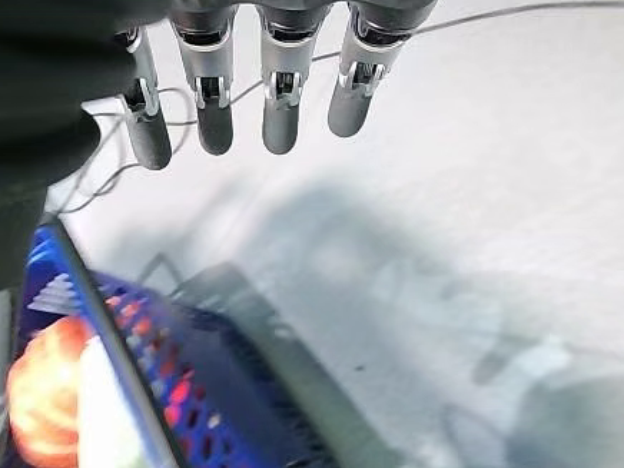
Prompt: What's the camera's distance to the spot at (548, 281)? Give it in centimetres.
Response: 56.9

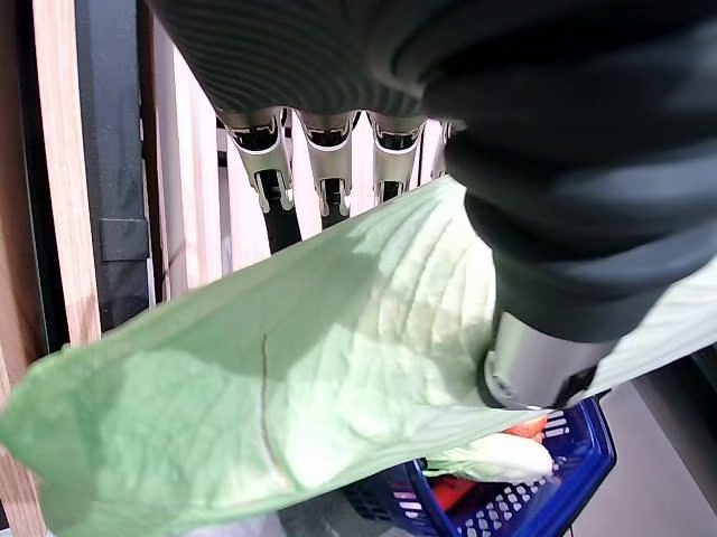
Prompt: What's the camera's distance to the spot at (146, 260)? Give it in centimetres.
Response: 25.3

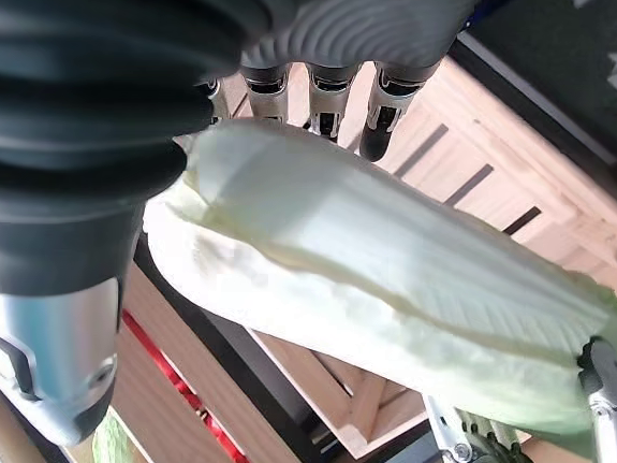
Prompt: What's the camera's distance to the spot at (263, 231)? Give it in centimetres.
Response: 9.4

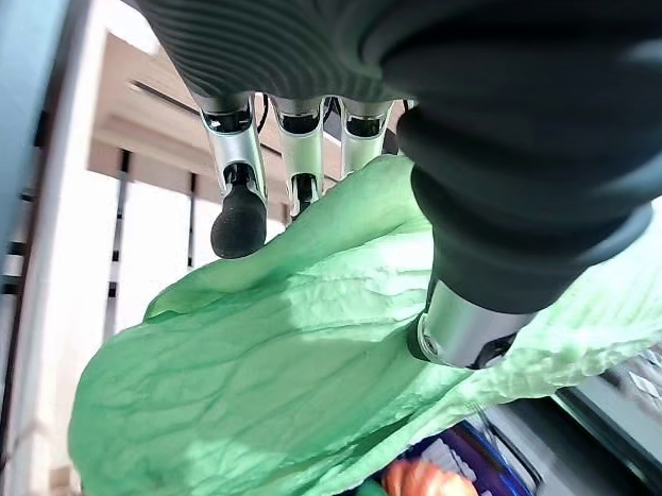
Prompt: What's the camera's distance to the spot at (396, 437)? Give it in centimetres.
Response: 11.2

